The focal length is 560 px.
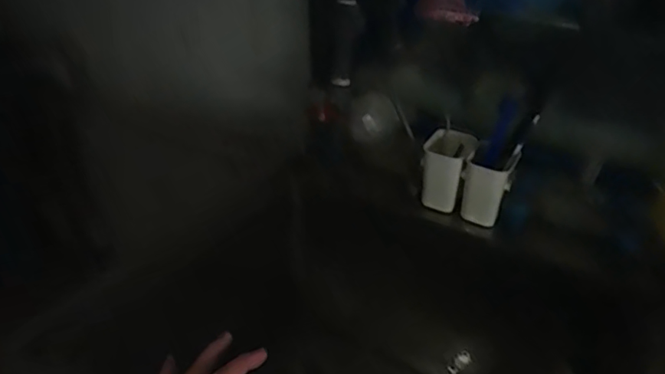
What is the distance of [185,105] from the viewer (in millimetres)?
1429

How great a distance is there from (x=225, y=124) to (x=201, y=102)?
0.283 feet

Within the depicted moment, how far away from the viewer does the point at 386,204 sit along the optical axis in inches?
39.99

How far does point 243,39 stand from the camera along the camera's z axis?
113.5 centimetres

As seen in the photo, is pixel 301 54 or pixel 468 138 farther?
pixel 301 54

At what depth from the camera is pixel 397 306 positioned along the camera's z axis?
1.10 metres

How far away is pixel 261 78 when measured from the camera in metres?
1.25

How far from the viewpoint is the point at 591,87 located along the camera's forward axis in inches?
39.32

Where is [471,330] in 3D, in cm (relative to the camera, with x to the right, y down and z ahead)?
(26.7, 27.6, 107.4)

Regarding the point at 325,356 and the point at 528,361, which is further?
the point at 325,356

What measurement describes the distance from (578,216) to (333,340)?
1.785ft

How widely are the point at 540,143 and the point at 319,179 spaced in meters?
0.40

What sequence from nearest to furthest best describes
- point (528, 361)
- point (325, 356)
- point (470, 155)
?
point (470, 155), point (528, 361), point (325, 356)

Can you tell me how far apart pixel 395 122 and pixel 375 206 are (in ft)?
0.52

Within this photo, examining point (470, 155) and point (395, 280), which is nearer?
point (470, 155)

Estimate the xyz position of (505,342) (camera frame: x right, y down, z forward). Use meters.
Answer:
(0.325, 0.294, 1.055)

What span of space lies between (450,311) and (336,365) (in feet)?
0.88

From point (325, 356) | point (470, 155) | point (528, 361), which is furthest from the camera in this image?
point (325, 356)

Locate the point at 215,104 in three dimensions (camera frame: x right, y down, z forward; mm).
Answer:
(-285, -201, 1364)

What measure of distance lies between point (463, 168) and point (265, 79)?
54.2 centimetres

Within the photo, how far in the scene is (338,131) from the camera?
3.340ft

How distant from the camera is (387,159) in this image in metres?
1.01

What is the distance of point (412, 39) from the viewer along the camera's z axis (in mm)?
1147
